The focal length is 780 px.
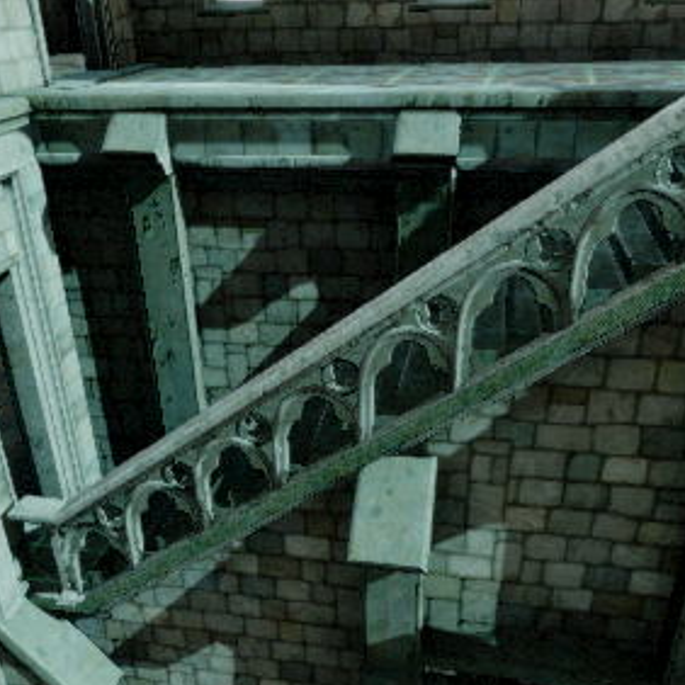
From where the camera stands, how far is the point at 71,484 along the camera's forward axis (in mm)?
10876

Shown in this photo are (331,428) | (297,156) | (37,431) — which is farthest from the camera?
(37,431)

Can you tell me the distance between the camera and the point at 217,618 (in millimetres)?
9089

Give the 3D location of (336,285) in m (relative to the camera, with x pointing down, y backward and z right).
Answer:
(-0.67, -9.85, -0.09)

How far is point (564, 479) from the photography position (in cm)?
751

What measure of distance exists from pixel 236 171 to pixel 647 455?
550cm

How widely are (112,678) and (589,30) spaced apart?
10966mm

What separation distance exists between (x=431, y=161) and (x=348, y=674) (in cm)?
599

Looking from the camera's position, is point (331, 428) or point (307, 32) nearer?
point (331, 428)

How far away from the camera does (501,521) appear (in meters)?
7.83

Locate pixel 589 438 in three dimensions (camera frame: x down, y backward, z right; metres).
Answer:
(0.93, -7.30, 2.30)

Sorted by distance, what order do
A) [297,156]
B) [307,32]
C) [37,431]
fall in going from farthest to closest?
[307,32] > [37,431] > [297,156]

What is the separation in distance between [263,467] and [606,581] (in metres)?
3.74

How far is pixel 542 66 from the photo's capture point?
1130cm

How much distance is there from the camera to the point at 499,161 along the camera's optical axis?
8698mm

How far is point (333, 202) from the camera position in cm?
945

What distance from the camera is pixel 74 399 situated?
10.6 meters

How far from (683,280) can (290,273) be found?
488 centimetres

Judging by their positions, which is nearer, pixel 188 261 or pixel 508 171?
pixel 508 171

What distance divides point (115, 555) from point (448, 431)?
15.5ft

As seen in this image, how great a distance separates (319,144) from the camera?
8.98 meters

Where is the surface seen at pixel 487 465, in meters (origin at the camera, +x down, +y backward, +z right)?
(1.24, -7.62, 1.41)

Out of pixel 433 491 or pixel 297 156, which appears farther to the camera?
pixel 297 156
